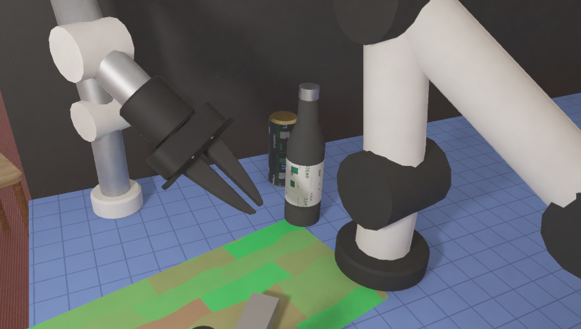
1. Find the distance between the bottle at (305, 162) and the camera. Answer in cm.
approximately 69.8 centimeters
2. Find the distance between the can at (278, 145) and the camera. Answer in cm.
approximately 81.7 centimeters
3. Find the distance between the surface at (415, 247) and the camera. Answer in cm.
approximately 66.7 centimeters
4. Find the distance between the surface at (1, 69) and the camera. Answer in cm.
approximately 79.8 centimeters
5. Find the distance between the surface at (278, 186) and the camera. Answer in cm.
approximately 85.8 centimeters
6. Find the distance between the surface at (107, 9) and the camera. Answer in cm.
approximately 82.9 centimeters
